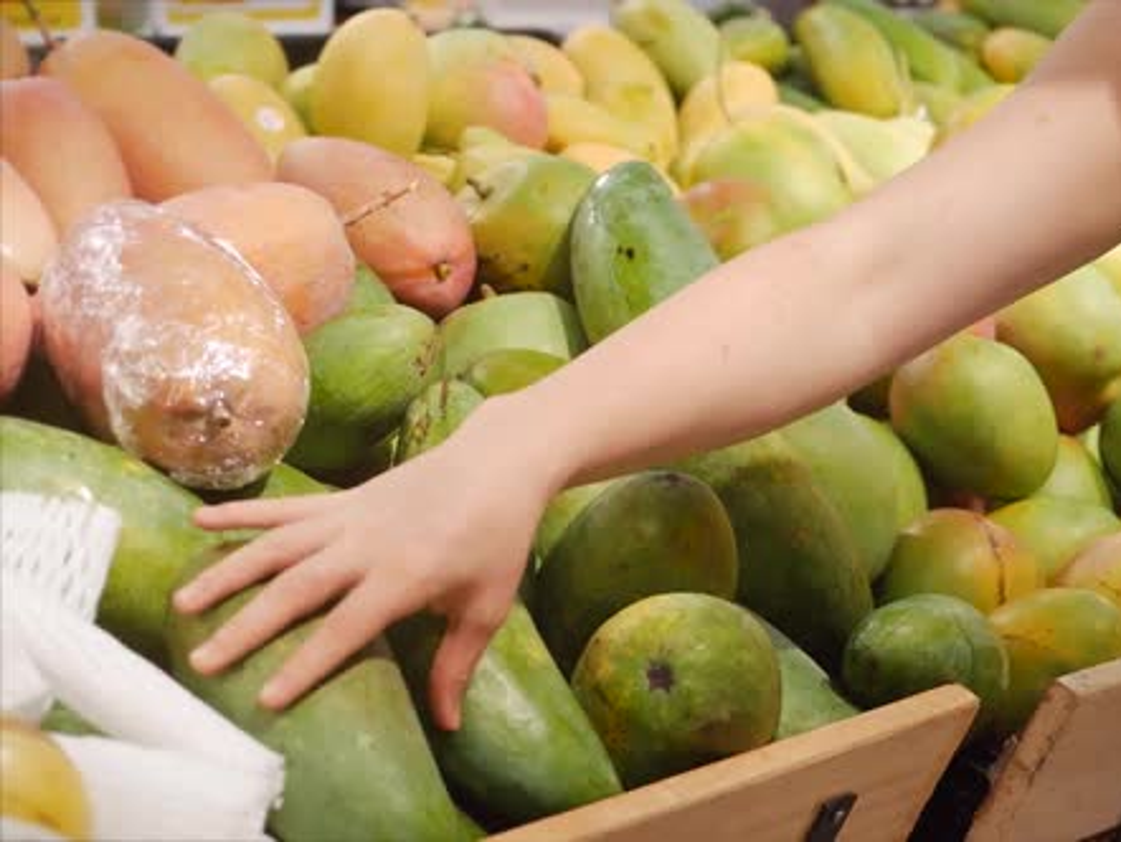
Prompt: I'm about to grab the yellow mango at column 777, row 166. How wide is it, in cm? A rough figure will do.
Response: It measures about 10 centimetres.

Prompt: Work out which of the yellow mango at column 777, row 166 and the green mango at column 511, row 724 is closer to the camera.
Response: The green mango, it seems.

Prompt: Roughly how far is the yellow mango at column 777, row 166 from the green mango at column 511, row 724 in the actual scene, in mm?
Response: Roughly 797 millimetres.

